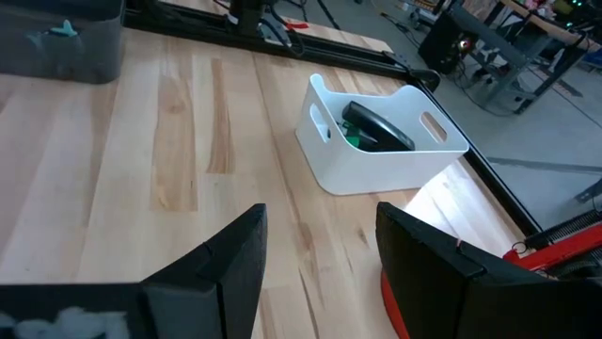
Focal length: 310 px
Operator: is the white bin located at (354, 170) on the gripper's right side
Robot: yes
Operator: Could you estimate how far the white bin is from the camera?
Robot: 0.333 metres
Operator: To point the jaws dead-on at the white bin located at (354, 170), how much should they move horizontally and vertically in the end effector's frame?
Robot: right: 0.048 metres, down: 0.065 metres
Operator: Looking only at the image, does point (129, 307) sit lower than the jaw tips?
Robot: yes
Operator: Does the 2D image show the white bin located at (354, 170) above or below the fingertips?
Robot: above
